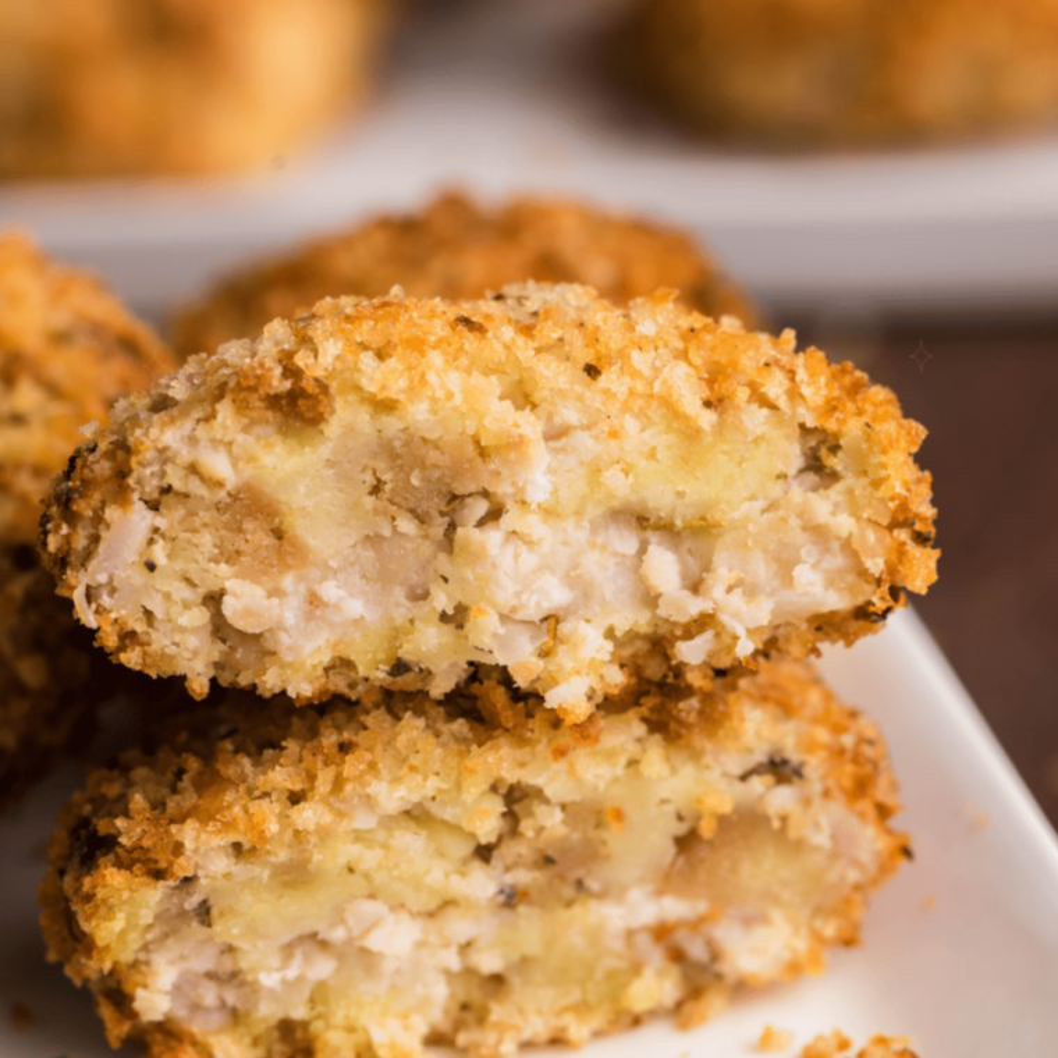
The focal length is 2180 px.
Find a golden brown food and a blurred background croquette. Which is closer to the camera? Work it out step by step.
Golden brown food: pixel (494, 500), depth ≈ 14.6 cm
Blurred background croquette: pixel (465, 265), depth ≈ 22.1 cm
Depths: 14.6 < 22.1
Closer: golden brown food
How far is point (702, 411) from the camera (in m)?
0.147
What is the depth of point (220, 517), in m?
0.145
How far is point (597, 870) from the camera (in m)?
0.164
